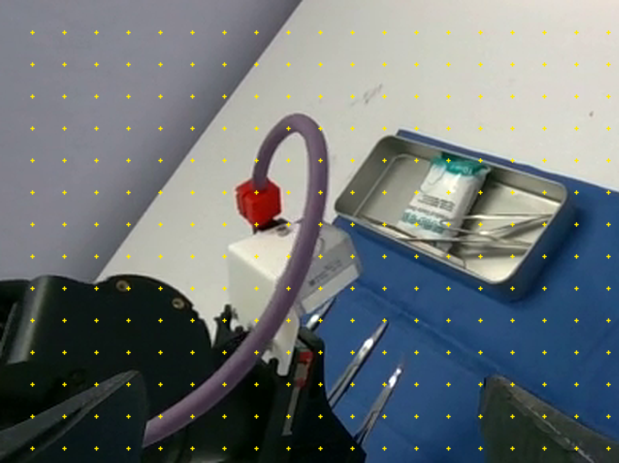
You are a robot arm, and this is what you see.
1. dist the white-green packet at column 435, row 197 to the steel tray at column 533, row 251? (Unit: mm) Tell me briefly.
Approximately 106 mm.
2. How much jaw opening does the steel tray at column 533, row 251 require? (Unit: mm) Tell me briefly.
The steel tray at column 533, row 251: about 90 mm.
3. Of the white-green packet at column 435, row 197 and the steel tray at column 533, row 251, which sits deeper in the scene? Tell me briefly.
the white-green packet
